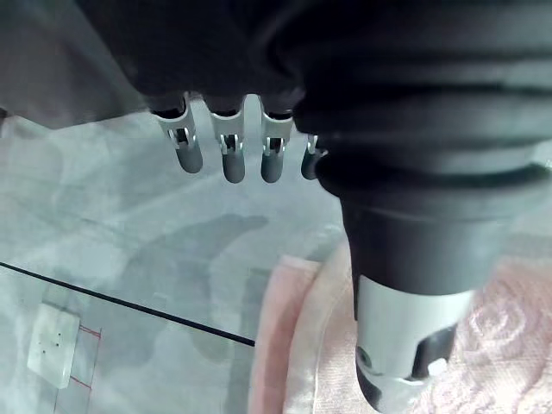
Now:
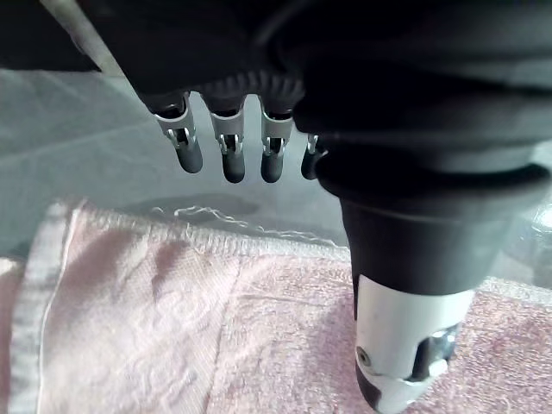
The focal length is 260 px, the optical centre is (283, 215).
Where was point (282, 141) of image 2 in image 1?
on the gripper
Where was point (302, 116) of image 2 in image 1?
on the gripper
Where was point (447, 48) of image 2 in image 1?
on the gripper
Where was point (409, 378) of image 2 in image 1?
on the gripper
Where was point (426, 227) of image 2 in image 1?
on the gripper
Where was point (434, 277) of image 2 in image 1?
on the gripper
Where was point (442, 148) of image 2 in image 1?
on the gripper
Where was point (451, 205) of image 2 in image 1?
on the gripper
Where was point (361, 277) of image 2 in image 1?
on the gripper
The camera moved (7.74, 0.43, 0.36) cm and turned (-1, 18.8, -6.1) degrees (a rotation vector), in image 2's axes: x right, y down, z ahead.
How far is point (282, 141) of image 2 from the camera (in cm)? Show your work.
In image 1: it moves with the camera, so can't triangulate
Estimated depth ≈ 15.1 cm
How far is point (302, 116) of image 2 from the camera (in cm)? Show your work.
In image 1: it moves with the camera, so can't triangulate
Estimated depth ≈ 6.4 cm
